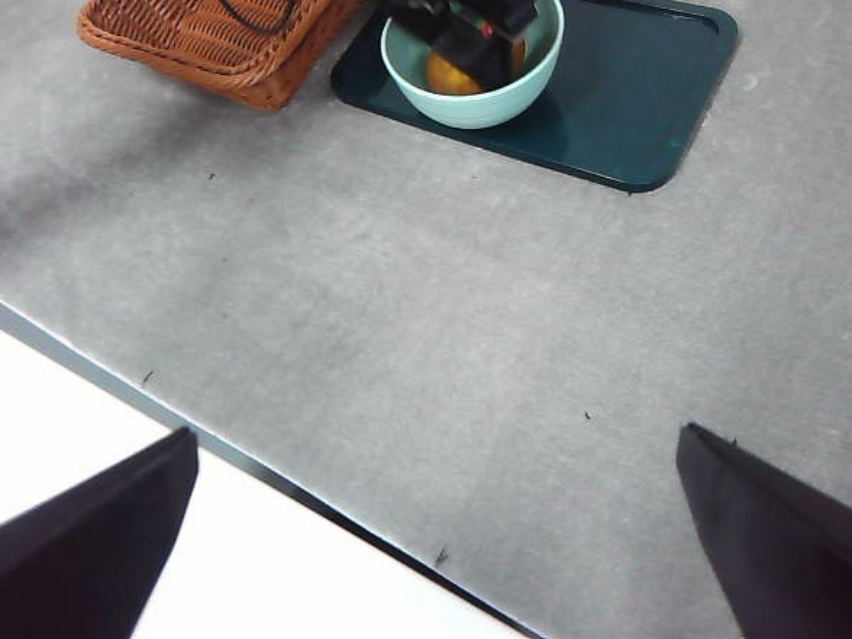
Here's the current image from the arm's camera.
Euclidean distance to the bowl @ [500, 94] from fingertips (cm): 31.0
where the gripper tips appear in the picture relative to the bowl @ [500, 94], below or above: below
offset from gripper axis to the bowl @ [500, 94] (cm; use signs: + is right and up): 3.8, 3.9
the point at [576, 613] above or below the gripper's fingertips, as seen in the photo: below
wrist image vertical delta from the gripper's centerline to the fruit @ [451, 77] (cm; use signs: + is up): 4.6
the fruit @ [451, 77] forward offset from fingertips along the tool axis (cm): 34.7
